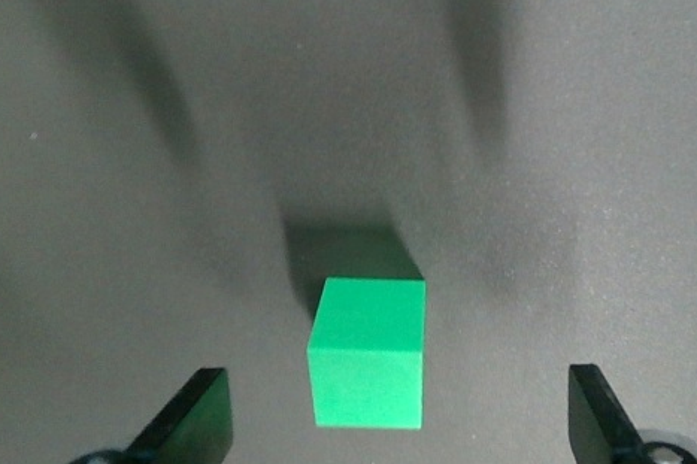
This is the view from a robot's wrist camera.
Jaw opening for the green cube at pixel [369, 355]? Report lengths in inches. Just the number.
1.4
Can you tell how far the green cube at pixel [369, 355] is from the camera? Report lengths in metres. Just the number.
0.172
